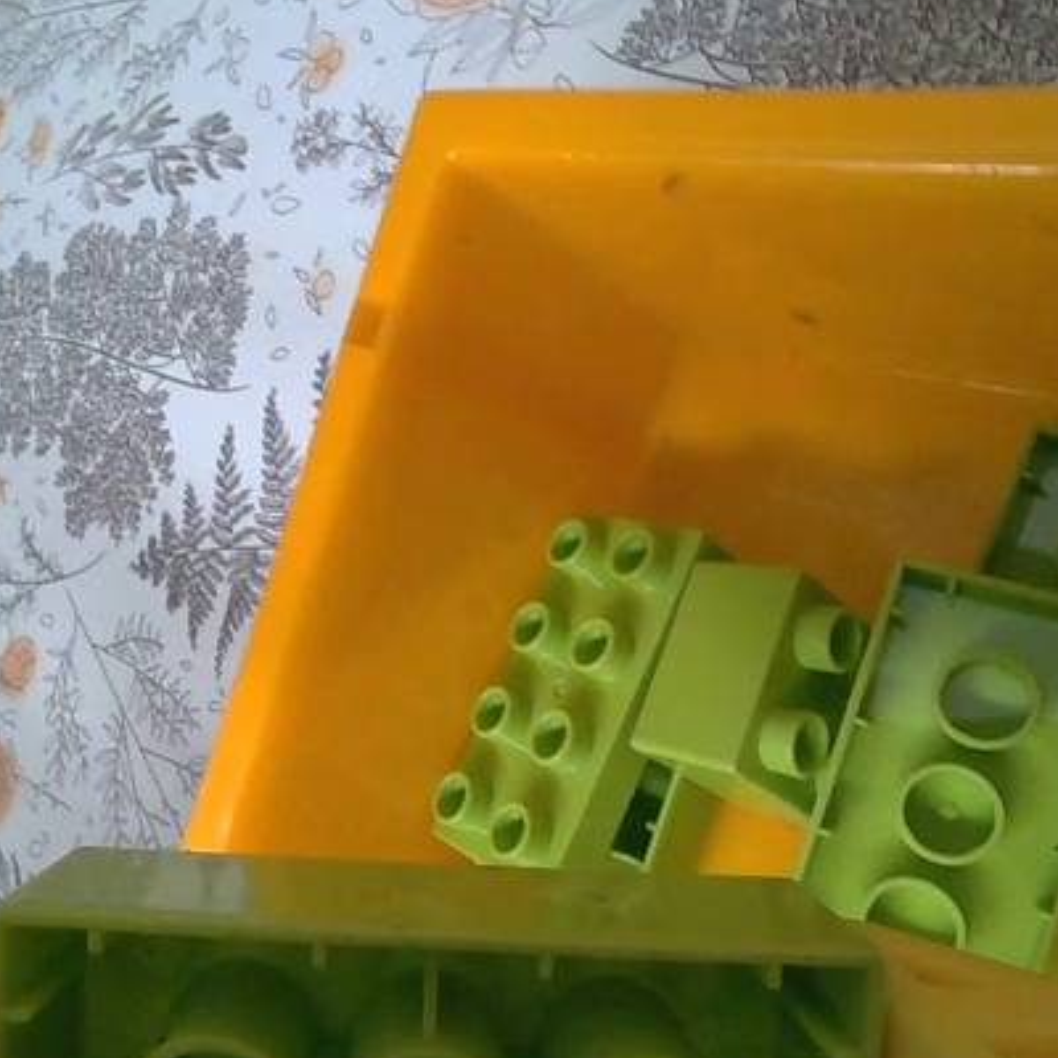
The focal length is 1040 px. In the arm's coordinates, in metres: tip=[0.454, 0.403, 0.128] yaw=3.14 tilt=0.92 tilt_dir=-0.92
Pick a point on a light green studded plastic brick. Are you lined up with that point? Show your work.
Light green studded plastic brick: at (257, 1040)
Going straight down, the gripper lands at: (422, 982)
Error right in the image ≈ 0.002 m
Error up in the image ≈ -0.001 m
Image right, in the arm's axes = (cos(yaw), sin(yaw)) = (cos(3.14), sin(3.14)) = (-1.000, 0.002)
Image up, in the arm's axes = (-sin(yaw), cos(yaw)) = (-0.002, -1.000)
Move = error right × image right + error up × image up = 0.002 × (-1.000, 0.002) + (-0.001) × (-0.002, -1.000) = (-0.002, 0.001) m
Goal = tip + move = (0.454, 0.403) + (-0.002, 0.001) = (0.452, 0.404) m
Length of the move = √((-0.002)² + 0.001²) = 0.002 m
Lined up (within 0.02 m)? 0.002 < 0.02, so yes
